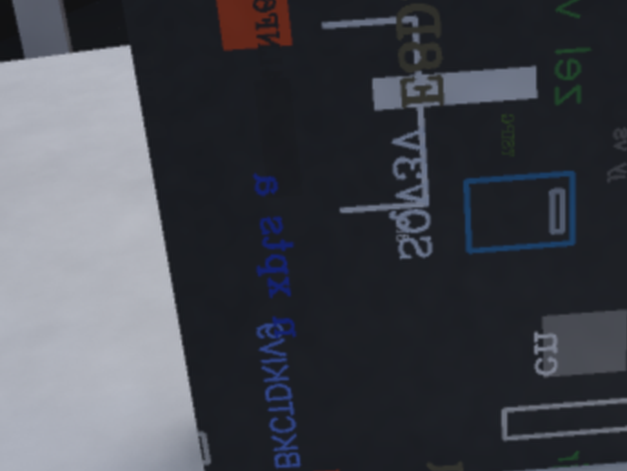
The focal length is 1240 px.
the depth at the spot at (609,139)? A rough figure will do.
approximately 40 cm
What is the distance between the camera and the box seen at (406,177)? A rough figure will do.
approximately 40 cm
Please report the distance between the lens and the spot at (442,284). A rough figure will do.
approximately 42 cm
